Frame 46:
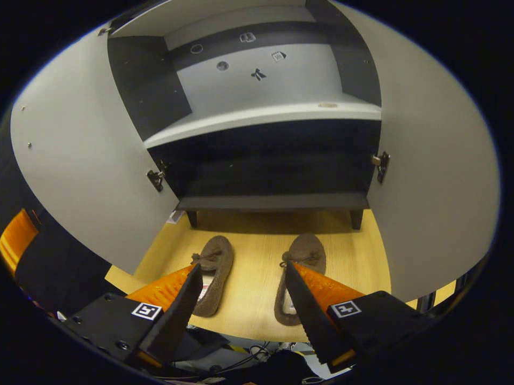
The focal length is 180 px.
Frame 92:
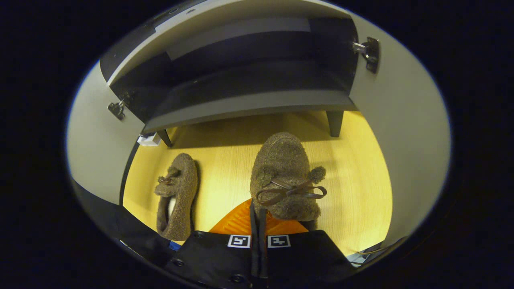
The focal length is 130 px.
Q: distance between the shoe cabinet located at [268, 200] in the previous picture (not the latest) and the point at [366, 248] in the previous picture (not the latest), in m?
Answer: Just about 0.284 m.
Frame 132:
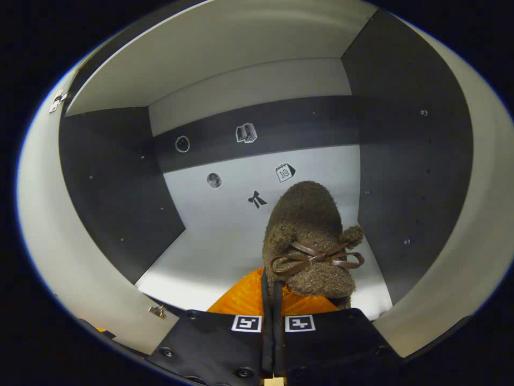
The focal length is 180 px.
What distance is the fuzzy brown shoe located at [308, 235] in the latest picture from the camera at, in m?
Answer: Roughly 0.115 m.
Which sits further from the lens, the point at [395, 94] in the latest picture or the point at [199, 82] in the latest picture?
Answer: I'd go with the point at [199, 82] in the latest picture.
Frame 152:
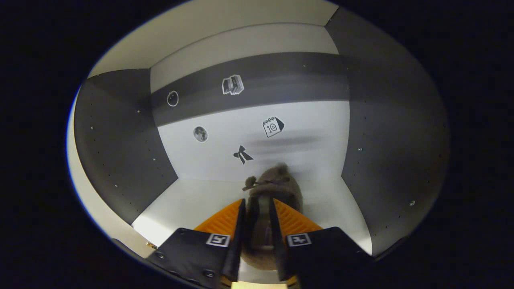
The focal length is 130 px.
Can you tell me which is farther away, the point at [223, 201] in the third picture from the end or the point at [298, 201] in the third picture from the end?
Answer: The point at [223, 201] in the third picture from the end is the farther one.
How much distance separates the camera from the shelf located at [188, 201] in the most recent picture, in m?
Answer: 0.249 m from the camera.
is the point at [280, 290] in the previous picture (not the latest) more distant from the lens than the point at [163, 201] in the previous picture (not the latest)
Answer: Nope.
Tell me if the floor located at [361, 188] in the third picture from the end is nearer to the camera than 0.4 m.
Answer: Yep.
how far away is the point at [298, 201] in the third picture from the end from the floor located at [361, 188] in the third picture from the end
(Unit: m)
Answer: About 0.202 m, straight-line.
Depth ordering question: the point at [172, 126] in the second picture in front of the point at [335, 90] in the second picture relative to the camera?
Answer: Nope.
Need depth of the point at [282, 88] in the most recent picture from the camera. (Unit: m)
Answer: 0.216 m from the camera.
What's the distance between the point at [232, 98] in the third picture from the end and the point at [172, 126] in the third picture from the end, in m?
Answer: 0.141 m
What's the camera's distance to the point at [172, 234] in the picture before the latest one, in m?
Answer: The point at [172, 234] in the picture before the latest one sits about 0.425 m away.
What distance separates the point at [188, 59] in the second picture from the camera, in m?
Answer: Around 0.280 m.
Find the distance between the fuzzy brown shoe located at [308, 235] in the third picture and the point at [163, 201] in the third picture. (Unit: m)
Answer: approx 0.423 m
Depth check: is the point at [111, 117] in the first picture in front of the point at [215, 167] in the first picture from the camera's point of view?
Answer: Yep.
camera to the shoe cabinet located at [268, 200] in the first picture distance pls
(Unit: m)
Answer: Somewhere near 0.373 m.
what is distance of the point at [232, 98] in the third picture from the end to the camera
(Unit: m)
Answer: The camera is 0.214 m from the point at [232, 98] in the third picture from the end.
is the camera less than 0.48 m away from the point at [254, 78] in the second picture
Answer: Yep.
